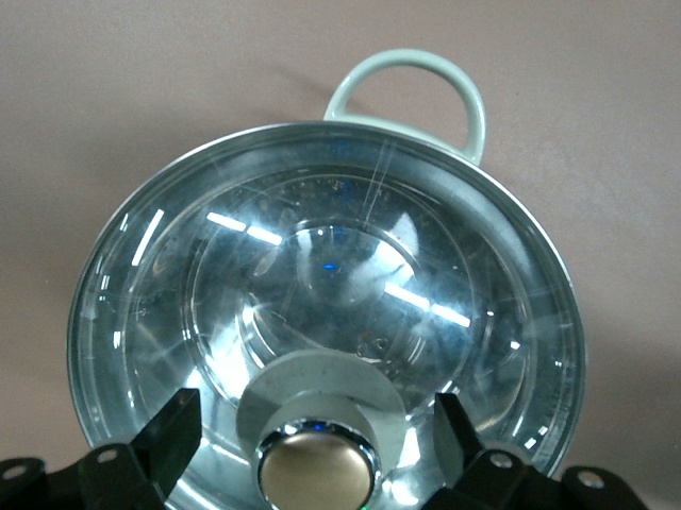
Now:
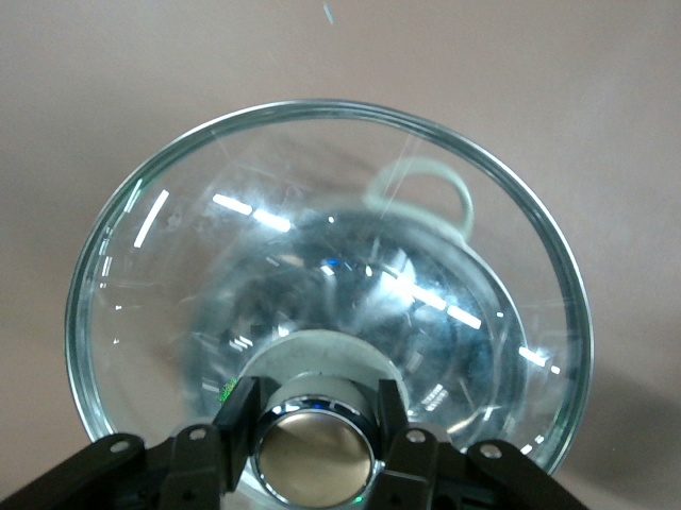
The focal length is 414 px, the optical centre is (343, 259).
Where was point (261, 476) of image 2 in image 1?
moved
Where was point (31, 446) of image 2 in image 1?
out of view
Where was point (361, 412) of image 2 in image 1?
moved
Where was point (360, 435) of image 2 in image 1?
moved
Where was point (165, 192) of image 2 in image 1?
moved
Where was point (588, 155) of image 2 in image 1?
[640, 62]
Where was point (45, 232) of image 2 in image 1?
out of view
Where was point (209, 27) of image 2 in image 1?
out of view
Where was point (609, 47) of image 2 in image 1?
out of view
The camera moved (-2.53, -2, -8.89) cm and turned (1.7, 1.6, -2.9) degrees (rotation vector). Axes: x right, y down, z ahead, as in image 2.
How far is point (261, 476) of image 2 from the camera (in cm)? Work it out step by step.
Match in image 1: it moved, so can't triangulate
Estimated depth ≈ 13.6 cm
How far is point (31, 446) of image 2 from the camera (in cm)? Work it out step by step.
Match in image 1: out of view, so can't triangulate
Estimated depth ≈ 43.7 cm
